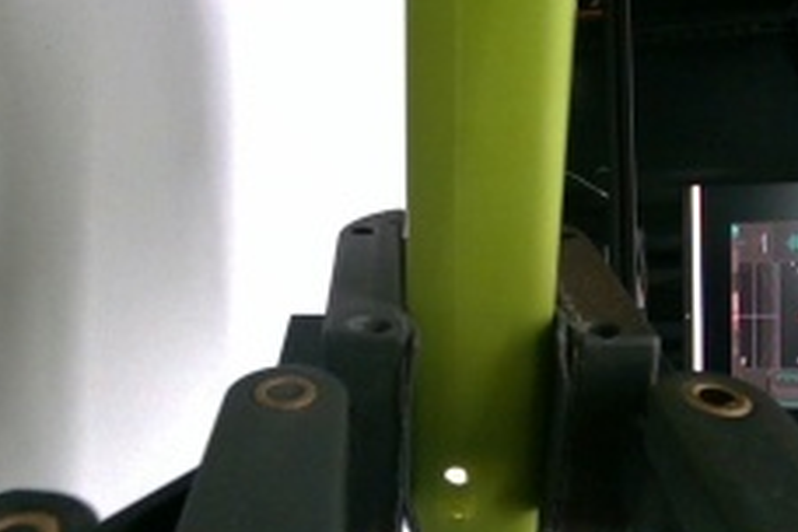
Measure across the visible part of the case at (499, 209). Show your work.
Real span ≈ 1.6 cm
Edge pixels: (407, 204), (561, 214)
Span in pixels = √((561 - 407)² + (214 - 204)²) = 154 px
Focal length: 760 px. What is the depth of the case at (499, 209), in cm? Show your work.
Distance from the camera = focal length · real span / span in pixels = 760 · 1.6 / 154 = 7.9 cm
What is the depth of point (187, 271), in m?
0.183
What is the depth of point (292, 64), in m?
0.242
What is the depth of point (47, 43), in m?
0.142
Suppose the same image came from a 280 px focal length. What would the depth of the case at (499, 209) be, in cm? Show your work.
Distance from the camera = focal length · real span / span in pixels = 280 · 1.6 / 154 = 2.9 cm
